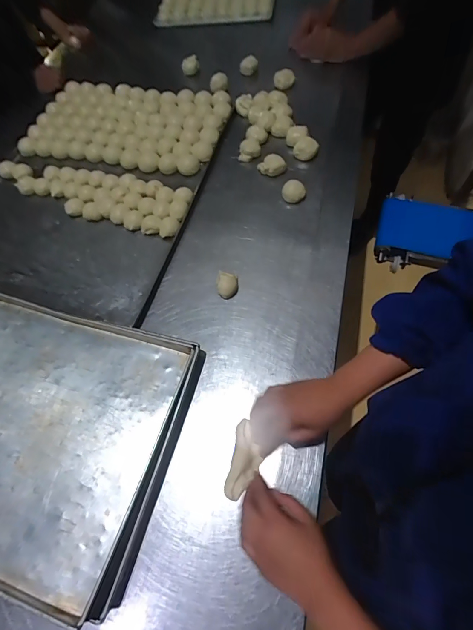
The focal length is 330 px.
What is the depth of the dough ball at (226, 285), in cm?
63.8
